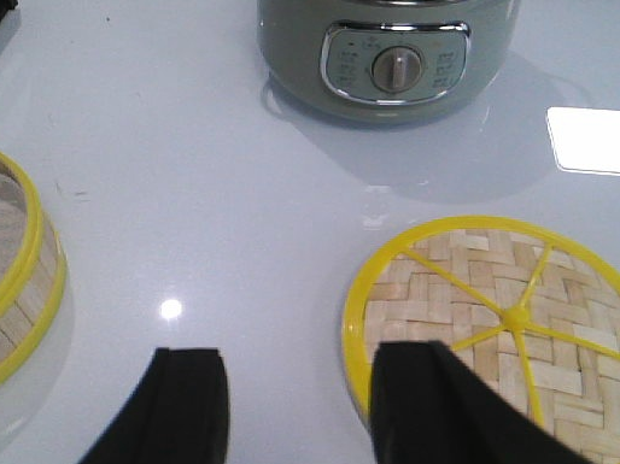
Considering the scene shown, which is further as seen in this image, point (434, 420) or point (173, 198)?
point (173, 198)

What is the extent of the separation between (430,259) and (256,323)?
0.137 m

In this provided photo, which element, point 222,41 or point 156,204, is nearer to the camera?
point 156,204

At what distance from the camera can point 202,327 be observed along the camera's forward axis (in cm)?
43.4

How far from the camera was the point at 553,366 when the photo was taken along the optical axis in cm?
38.5

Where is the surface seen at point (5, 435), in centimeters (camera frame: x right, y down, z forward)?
(-19.7, 13.2, 38.2)

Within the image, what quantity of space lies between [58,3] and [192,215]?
370 mm

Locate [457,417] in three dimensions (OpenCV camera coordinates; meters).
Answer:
(0.022, 0.028, 0.090)

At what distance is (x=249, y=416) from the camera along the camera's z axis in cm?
39.5

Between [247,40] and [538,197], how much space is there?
346mm

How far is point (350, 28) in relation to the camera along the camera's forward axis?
0.468m

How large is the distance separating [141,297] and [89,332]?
4.4cm

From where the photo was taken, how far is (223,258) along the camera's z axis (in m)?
0.472

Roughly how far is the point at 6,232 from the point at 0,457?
16.1 centimetres

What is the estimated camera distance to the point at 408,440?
0.088m

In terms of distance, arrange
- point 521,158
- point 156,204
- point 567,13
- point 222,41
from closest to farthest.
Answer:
point 156,204
point 521,158
point 222,41
point 567,13

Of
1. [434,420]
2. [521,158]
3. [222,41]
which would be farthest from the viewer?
[222,41]

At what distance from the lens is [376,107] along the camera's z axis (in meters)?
0.522

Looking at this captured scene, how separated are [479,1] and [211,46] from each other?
296 millimetres

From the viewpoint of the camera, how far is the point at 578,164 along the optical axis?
1.793ft

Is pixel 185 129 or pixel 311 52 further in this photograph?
pixel 185 129

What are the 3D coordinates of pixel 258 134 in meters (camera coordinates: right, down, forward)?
(-0.049, -0.093, 0.560)

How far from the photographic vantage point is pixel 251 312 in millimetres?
442
